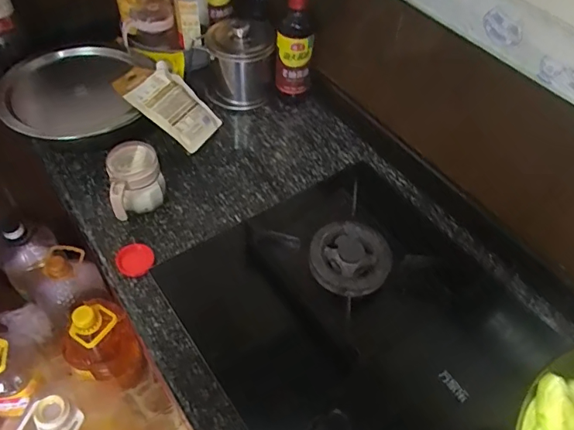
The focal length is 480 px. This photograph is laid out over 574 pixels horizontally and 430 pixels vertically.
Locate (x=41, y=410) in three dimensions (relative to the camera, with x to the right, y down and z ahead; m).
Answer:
(-0.480, 0.382, 0.931)

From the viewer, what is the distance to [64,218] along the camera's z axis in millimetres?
1341

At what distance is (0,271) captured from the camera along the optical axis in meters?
1.261

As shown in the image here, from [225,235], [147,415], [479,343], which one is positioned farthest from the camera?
[147,415]

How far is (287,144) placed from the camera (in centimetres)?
96.1

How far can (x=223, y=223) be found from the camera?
0.814 m

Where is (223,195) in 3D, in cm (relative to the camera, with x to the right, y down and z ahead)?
(-11.5, -3.6, 86.3)

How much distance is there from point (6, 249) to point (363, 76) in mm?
1007

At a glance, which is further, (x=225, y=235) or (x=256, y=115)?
(x=256, y=115)

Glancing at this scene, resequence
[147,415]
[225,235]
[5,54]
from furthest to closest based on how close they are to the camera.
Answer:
[147,415]
[5,54]
[225,235]

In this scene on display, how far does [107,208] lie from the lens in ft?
2.665

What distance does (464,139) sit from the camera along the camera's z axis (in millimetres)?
889

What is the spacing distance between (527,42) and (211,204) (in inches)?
21.37

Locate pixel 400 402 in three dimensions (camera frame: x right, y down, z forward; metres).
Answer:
(0.155, 0.258, 0.659)

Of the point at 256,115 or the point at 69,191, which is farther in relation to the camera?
the point at 256,115

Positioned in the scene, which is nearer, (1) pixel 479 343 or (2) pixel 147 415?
(1) pixel 479 343

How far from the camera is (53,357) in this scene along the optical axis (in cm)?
133.7

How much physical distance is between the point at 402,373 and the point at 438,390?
0.051 meters

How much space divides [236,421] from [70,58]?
76.4 centimetres

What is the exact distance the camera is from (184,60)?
1.018m

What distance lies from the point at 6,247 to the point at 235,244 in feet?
2.615

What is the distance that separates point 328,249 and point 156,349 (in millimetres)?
289

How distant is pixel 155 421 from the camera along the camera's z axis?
129.2 centimetres
